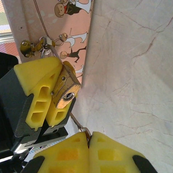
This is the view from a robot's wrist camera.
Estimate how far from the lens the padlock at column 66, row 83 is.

about 11.5 centimetres

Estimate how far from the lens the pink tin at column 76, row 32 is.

about 17.0 centimetres

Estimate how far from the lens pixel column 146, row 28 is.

about 10.2 centimetres

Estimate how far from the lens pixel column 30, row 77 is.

about 11.2 centimetres

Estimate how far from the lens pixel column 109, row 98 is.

about 18.0 centimetres

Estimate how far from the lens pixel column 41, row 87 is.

about 11.2 centimetres

